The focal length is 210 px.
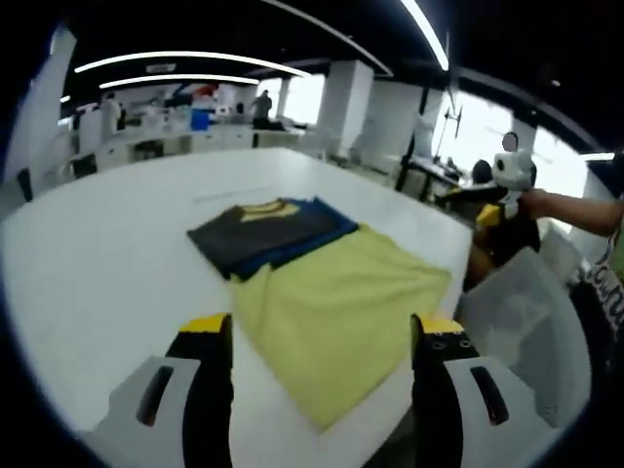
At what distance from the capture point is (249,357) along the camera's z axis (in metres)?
0.181

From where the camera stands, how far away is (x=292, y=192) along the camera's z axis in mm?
610

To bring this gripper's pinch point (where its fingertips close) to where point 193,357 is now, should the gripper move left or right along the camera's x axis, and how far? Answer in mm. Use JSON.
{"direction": "left", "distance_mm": 49}

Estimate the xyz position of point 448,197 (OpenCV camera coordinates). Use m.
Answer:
(0.261, -0.066, 0.358)

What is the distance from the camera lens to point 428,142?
1.051m

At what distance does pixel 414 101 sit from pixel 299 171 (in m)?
4.573

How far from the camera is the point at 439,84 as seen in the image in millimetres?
3247

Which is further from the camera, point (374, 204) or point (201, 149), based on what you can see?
point (201, 149)

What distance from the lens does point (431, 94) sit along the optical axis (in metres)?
3.488

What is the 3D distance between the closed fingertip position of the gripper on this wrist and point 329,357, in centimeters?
11.8

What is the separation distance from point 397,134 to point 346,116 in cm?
126.6

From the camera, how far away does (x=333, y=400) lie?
0.154 metres

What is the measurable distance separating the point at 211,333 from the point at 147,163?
1.020 m

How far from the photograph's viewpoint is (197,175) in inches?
24.14

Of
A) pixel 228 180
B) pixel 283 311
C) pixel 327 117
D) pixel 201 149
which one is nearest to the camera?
pixel 283 311

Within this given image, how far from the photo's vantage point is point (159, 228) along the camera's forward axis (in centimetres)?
32.9

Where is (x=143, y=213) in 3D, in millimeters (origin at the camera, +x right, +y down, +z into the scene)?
(-418, -41, 359)

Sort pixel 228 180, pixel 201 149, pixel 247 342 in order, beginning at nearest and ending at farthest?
1. pixel 247 342
2. pixel 228 180
3. pixel 201 149

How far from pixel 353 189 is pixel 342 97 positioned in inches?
161.92

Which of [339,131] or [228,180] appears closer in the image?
[228,180]

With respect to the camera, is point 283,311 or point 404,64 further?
point 404,64

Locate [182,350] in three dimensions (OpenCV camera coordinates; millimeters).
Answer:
(-59, 51, 63)

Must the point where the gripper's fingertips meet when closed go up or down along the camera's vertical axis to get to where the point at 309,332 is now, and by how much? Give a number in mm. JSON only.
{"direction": "down", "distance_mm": 70}

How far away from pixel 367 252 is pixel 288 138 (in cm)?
283.5

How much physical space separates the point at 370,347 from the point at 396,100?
5.256 metres

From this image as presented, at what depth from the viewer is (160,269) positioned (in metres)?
0.247

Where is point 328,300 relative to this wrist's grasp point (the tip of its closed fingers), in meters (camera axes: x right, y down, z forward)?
(0.014, 0.046, 0.149)
